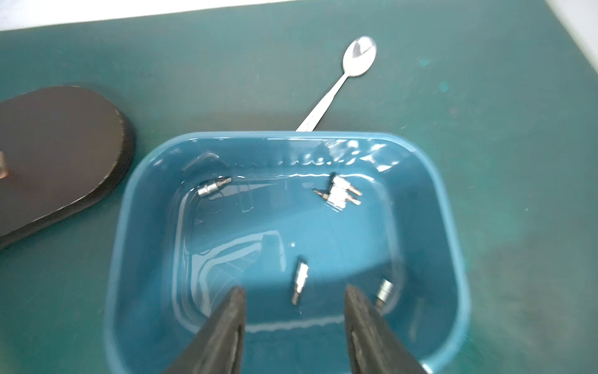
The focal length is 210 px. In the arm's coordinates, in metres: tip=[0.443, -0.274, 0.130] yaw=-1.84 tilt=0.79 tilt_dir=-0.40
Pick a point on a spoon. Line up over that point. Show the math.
Spoon: pixel (360, 53)
Going straight down, the gripper lands at: (282, 276)
Offset right in the picture: about 0.092 m
Offset up in the picture: about 0.241 m
Picture right, in the arm's axes = (cos(yaw), sin(yaw)) = (cos(-1.84), sin(-1.84)) = (-0.266, -0.964)
Picture up, in the arm's axes = (-sin(yaw), cos(yaw)) = (0.964, -0.266)
Move = offset right * picture right + offset up * picture up = 0.092 * (-0.266, -0.964) + 0.241 * (0.964, -0.266) = (0.208, -0.153) m
Target = tip + move = (0.443, -0.274) + (0.208, -0.153) = (0.651, -0.427) m
Distance to move = sqrt(0.208^2 + (-0.153)^2) = 0.258 m
Lined up to begin with (within 0.02 m)? 0.258 >= 0.02, so no
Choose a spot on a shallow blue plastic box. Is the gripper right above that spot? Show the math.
Shallow blue plastic box: pixel (194, 246)
Going straight down, the gripper lands at: (282, 276)
Offset right in the picture: about -0.081 m
Offset up in the picture: about 0.025 m
Picture right, in the arm's axes = (cos(yaw), sin(yaw)) = (cos(-1.84), sin(-1.84)) = (-0.266, -0.964)
Picture up, in the arm's axes = (-sin(yaw), cos(yaw)) = (0.964, -0.266)
Move = offset right * picture right + offset up * picture up = -0.081 * (-0.266, -0.964) + 0.025 * (0.964, -0.266) = (0.046, 0.071) m
Target = tip + move = (0.443, -0.274) + (0.046, 0.071) = (0.489, -0.203) m
Distance to move = sqrt(0.046^2 + 0.071^2) = 0.085 m
Lined up (within 0.02 m)? 0.085 >= 0.02, so no
